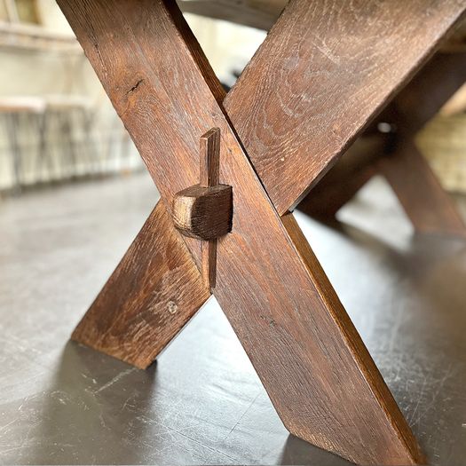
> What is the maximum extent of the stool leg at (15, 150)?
48 centimeters.
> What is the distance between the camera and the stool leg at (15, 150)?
Roughly 438 centimeters from the viewpoint.
